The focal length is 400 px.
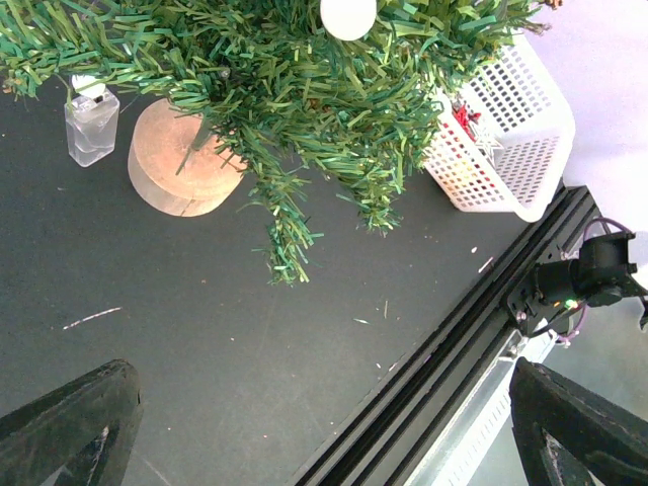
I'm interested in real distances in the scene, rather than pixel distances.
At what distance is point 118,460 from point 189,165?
273 millimetres

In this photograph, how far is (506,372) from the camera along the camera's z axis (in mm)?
545

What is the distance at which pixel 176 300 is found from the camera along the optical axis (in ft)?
1.129

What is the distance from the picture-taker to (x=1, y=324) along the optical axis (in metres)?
0.279

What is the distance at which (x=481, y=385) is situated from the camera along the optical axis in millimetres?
513

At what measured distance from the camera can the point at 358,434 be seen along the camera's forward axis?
1.358 ft

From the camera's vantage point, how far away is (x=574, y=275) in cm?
55.7

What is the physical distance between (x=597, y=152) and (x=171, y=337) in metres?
0.825

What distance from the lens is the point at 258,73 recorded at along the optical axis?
20.7 centimetres

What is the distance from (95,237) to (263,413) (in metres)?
0.211

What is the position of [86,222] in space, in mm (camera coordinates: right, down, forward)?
(-195, -19, 321)

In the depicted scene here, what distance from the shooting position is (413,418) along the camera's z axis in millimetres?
447

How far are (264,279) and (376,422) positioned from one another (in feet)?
0.651

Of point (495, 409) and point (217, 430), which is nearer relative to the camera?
point (217, 430)

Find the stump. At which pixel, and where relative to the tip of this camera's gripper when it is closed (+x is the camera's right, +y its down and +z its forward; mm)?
[180, 157], offset (-118, -105, 226)

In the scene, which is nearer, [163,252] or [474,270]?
[163,252]

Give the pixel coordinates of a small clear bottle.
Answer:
(91, 123)

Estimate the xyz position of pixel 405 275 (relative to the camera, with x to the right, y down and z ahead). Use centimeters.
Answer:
(9.8, 3.7, 48.8)

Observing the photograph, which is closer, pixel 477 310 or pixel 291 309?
pixel 291 309
